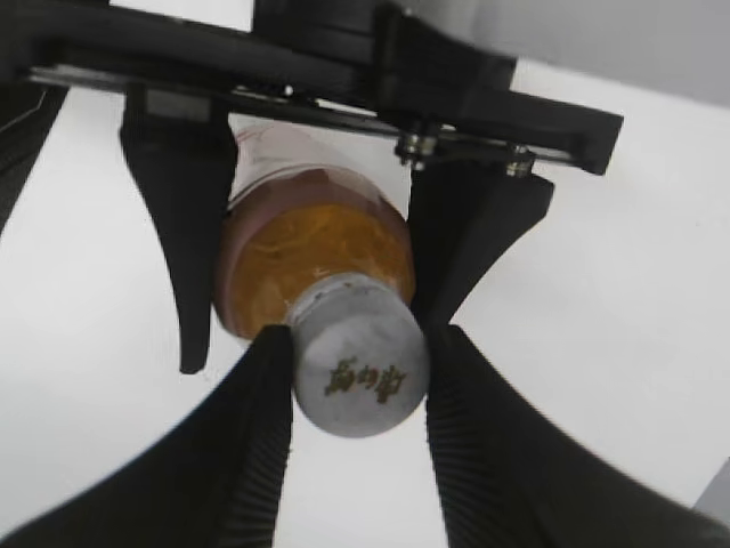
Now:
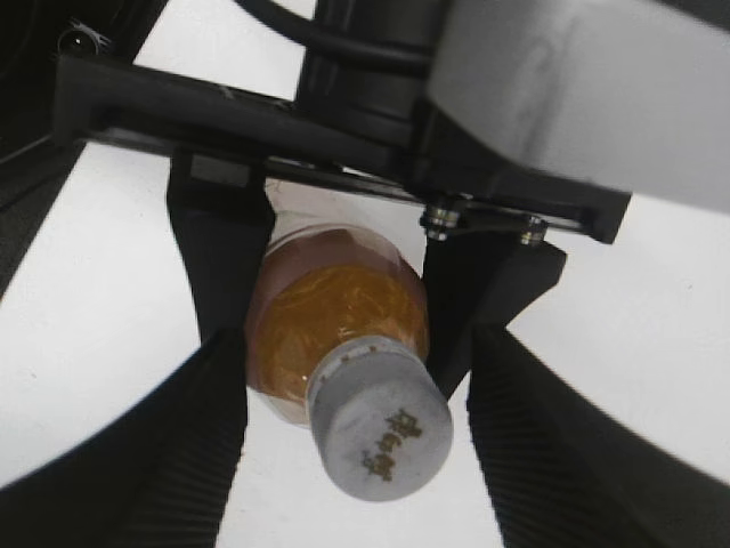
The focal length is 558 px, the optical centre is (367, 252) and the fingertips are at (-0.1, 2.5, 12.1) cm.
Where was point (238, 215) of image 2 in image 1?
[199, 149]
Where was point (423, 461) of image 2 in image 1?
[400, 397]
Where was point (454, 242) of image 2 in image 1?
[434, 175]
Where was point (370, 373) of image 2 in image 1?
[343, 308]
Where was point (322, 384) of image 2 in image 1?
[295, 321]
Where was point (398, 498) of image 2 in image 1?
[376, 433]
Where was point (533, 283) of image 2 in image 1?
[520, 216]
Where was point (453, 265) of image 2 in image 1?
[434, 205]
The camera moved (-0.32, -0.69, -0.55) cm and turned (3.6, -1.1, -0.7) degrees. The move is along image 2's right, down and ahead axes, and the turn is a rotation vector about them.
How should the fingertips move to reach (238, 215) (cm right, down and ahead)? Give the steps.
Same point in image 1: (199, 149)
Lens distortion: small
Without the rotation = (199, 149) rotated by (-3.6, 1.1, 0.7) degrees = (213, 183)
Disparity in y = 183 - 215 = -32 px
Pixels from centre = 183 - 252 = -69 px
Depth = (focal length · move down - pixels from centre · move ahead) / disparity = (558 · (-0.69) - (-69) · (-0.55)) / (-32) = (-385.02 - 37.95) / (-32) = -422.97 / (-32) = 13.2 cm
Right of the camera = (x - centre x) · depth / focal length = (238 - 367) · 13.2 / 558 = -3.1 cm
Down from the camera = (y - centre y) · depth / focal length = (215 - 252) · 13.2 / 558 = -0.9 cm
Offset = (right, down, depth) - fingertips = (-3.1, -0.9, 13.2) - (-0.1, 2.5, 12.1) = (-3.0, -3.4, 1.1) cm
If I closed now, would that point be between the fingertips? no
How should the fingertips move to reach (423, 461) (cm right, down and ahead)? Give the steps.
Same point in image 1: (400, 397)
Lens distortion: small
Without the rotation = (400, 397) rotated by (-3.6, 1.1, 0.7) degrees = (409, 436)
Disparity in y = 436 - 461 = -25 px
Pixels from centre = 436 - 252 = 184 px
Depth = (focal length · move down - pixels from centre · move ahead) / disparity = (558 · (-0.69) - 184 · (-0.55)) / (-25) = (-385.02 - (-101.2)) / (-25) = -283.82 / (-25) = 11.4 cm
Right of the camera = (x - centre x) · depth / focal length = (423 - 367) · 11.4 / 558 = 1.1 cm
Down from the camera = (y - centre y) · depth / focal length = (461 - 252) · 11.4 / 558 = 4.3 cm
Offset = (right, down, depth) - fingertips = (1.1, 4.3, 11.4) - (-0.1, 2.5, 12.1) = (1.2, 1.8, -0.7) cm
If I closed now, would that point be between the fingertips? maybe
